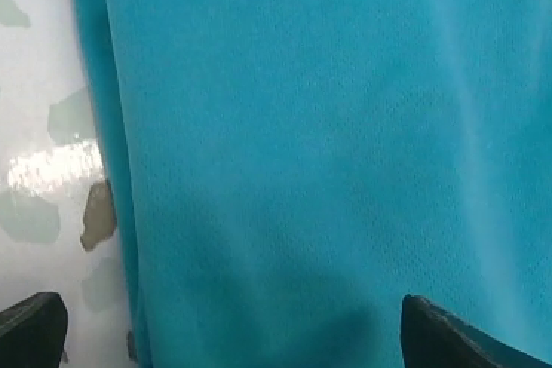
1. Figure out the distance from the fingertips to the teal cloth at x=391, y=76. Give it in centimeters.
approximately 9 cm
